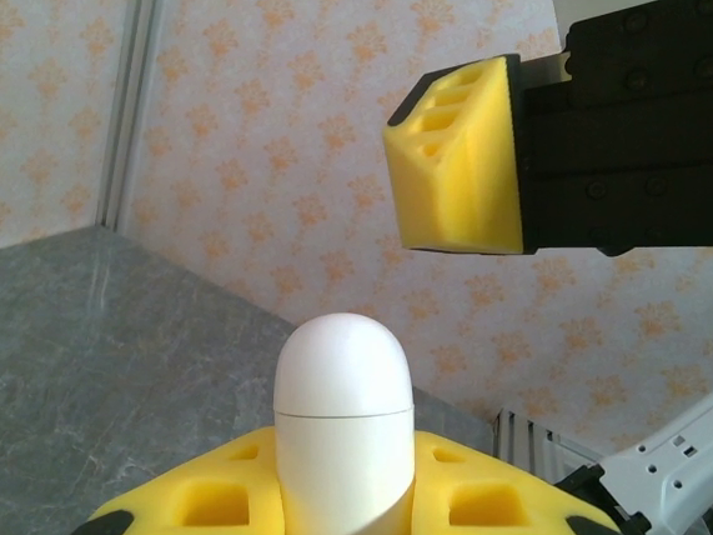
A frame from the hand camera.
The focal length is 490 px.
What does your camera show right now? Yellow gripper fingers are on either side of a white round-topped object, with another yellow-tipped black gripper part at the upper right, a grey marbled surface, and a wall with orange floral wallpaper behind.
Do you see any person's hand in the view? No, there isn't one.
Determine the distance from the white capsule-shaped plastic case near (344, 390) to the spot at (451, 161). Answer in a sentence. The actual distance between the white capsule-shaped plastic case near (344, 390) and the spot at (451, 161) is close to 6.2 cm.
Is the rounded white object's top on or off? Its domed top is on, with only a thin seam showing where it meets the body.
